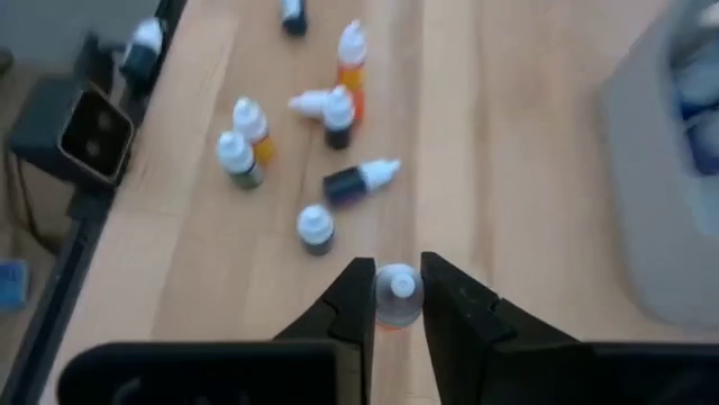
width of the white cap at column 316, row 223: 1.8 cm
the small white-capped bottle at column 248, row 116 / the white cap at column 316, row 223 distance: 7.2 cm
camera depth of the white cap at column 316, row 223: 17.8 cm
